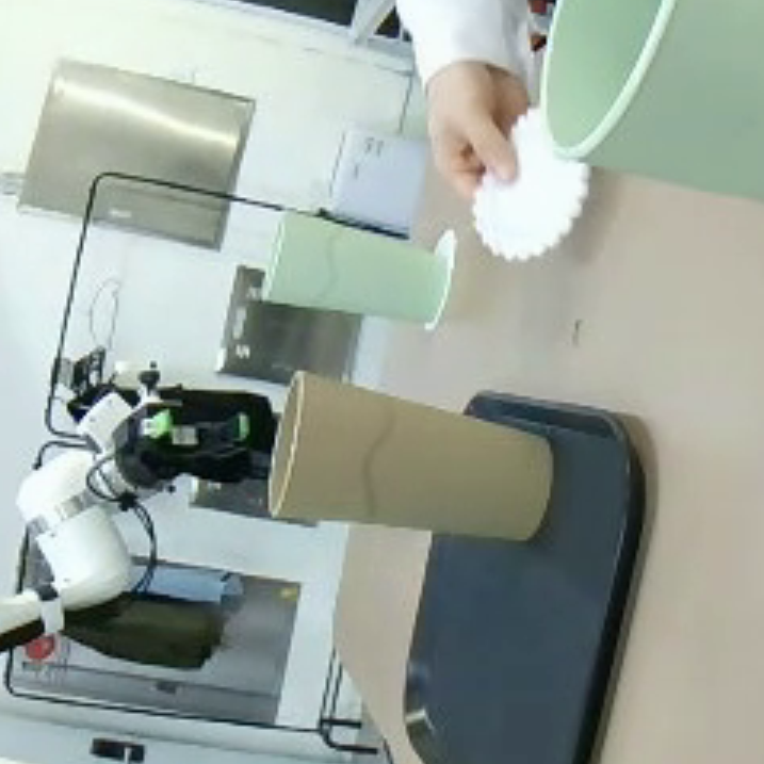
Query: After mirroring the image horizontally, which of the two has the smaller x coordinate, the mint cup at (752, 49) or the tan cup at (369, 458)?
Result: the mint cup
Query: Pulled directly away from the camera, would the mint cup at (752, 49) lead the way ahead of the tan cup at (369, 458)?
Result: no
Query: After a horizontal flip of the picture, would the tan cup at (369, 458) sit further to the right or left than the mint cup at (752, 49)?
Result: right
